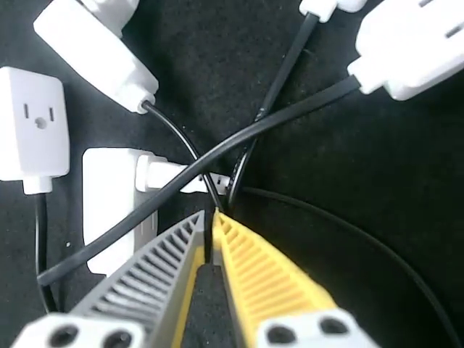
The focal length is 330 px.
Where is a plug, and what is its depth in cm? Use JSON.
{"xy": [160, 174], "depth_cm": 12.5}
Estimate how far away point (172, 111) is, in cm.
14.6
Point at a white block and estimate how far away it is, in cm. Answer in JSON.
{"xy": [109, 210], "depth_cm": 12.0}
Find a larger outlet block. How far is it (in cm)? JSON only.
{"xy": [409, 43], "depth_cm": 9.5}
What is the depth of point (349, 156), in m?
0.124
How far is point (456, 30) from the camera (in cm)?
9.2
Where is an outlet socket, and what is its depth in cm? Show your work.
Pixel: (32, 127)
Opposite edges: (35, 72), (35, 193)
Apparent span = 193 − 72 = 121 px
True span ≈ 5.5 cm
Depth = focal length × true span ÷ apparent span = 330 × 5.5 ÷ 121 = 15.0 cm
